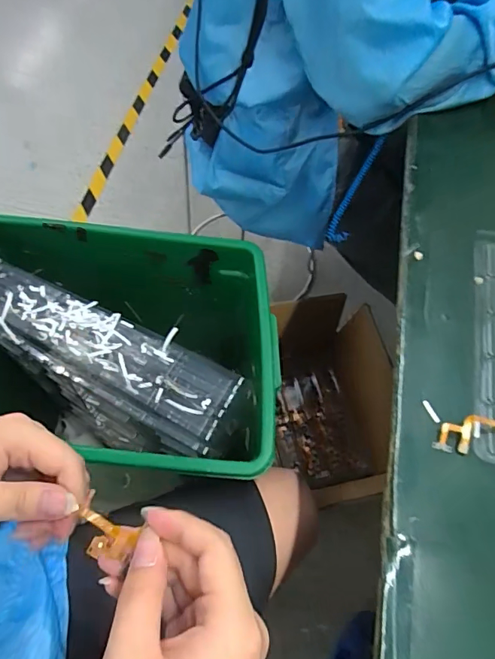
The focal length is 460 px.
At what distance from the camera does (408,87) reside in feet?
1.671

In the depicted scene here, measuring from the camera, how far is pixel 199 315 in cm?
73.6

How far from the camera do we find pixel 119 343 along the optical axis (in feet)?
1.874

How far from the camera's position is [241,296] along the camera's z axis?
684mm

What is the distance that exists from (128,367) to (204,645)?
0.406 meters

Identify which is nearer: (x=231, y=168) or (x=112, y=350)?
(x=112, y=350)

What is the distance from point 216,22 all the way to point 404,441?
613 millimetres

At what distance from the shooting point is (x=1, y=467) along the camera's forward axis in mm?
261

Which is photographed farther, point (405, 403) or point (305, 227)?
point (305, 227)

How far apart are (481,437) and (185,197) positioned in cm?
124.9

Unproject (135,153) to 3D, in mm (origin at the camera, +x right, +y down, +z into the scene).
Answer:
(-385, -605, 1568)

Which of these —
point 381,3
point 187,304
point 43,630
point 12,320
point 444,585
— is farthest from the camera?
point 187,304

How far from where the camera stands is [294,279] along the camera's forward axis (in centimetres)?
131.5

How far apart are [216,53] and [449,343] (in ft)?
1.756

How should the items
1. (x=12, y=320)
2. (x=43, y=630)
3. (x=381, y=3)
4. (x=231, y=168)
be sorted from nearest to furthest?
1. (x=43, y=630)
2. (x=381, y=3)
3. (x=12, y=320)
4. (x=231, y=168)

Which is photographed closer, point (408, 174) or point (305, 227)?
point (408, 174)

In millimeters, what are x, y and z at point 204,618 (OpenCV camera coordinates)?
(-19, 126, 201)

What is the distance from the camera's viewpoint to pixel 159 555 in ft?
0.743

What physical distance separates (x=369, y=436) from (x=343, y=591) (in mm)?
317

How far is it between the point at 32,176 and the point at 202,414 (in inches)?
54.66

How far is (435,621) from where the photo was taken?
0.297 meters

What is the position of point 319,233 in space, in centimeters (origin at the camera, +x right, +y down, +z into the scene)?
(13.5, -18.3, 86.7)

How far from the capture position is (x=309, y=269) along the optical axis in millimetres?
1289
